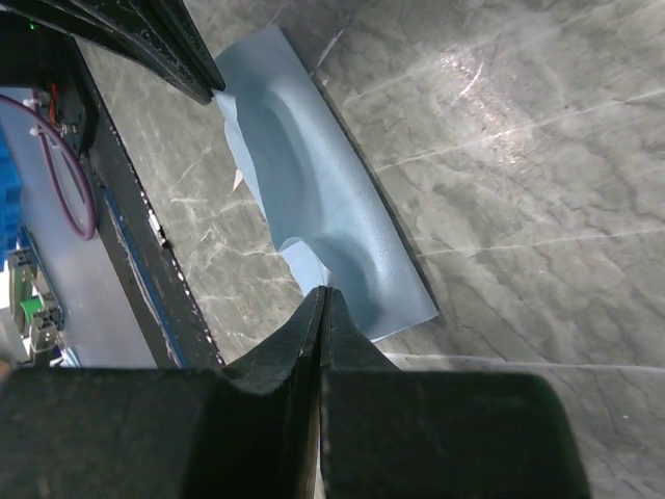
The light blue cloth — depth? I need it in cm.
I'd estimate 17.2 cm.
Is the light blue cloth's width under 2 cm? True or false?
False
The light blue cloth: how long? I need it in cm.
My estimate is 13.8 cm.
